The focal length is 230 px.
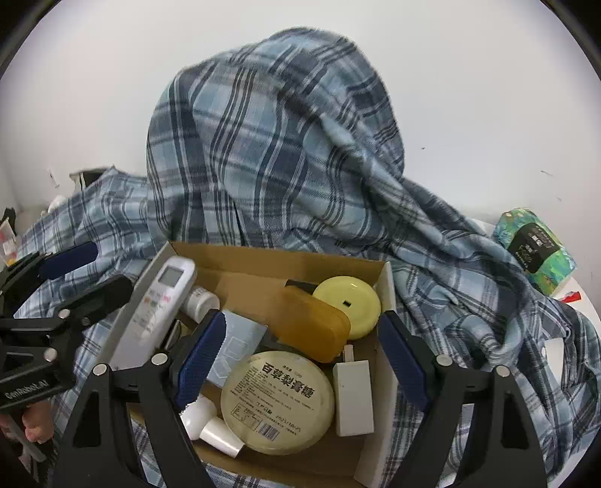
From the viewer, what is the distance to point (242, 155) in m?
0.158

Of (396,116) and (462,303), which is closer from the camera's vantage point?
(462,303)

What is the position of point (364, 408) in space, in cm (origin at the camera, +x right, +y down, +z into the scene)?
(3.8, 9.1, 10.8)

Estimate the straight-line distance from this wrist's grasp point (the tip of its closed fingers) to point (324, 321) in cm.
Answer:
3.0

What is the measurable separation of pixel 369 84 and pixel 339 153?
6.7 centimetres

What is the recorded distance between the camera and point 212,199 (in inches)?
8.08

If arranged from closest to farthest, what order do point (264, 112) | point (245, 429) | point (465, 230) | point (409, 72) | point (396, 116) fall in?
point (245, 429) < point (264, 112) < point (465, 230) < point (409, 72) < point (396, 116)

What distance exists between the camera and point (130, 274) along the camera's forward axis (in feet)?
0.765

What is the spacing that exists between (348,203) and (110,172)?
42.5 cm

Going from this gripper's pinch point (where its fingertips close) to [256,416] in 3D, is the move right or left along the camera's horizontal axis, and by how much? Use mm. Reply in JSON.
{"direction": "left", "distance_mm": 26}

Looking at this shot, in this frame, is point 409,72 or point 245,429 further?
point 409,72

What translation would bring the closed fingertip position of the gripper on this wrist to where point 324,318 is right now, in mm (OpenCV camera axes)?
(16, 10, 24)

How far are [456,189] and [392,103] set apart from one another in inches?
6.37

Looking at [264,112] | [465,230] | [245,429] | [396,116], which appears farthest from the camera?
[396,116]

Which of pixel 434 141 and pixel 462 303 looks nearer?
pixel 462 303

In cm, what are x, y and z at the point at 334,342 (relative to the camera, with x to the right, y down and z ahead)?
(2.3, 6.1, 14.4)

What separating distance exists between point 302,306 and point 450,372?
0.121 meters

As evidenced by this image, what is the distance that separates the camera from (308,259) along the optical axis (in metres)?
0.208

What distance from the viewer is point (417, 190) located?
157 mm

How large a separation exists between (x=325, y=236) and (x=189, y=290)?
0.135 m

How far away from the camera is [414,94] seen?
0.213 meters

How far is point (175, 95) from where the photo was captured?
13.5cm

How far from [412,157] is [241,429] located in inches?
13.70

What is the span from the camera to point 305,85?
125mm

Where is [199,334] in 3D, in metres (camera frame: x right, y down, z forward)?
(-0.042, 0.035, 0.085)

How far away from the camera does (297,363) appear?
0.130m

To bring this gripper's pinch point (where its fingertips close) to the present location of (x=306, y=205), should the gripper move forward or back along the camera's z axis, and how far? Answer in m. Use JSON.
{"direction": "forward", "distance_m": 0.055}
